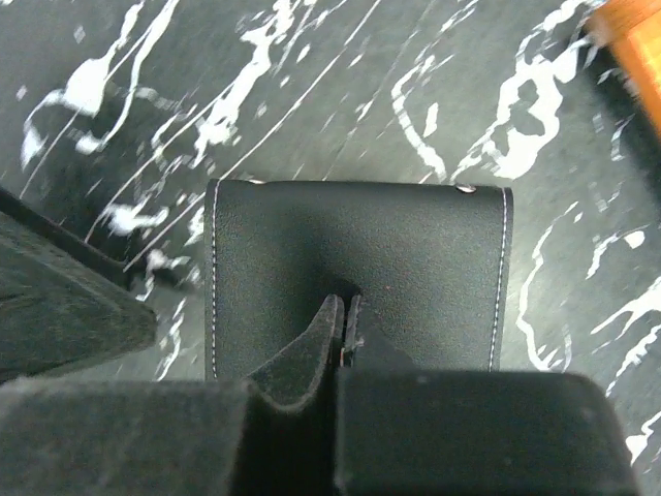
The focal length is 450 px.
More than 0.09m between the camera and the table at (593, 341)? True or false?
true
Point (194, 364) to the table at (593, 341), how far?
0.154m
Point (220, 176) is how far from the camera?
0.168m
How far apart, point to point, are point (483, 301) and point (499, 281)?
0.009m
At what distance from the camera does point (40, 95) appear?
0.169m
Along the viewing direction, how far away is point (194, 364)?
0.173m
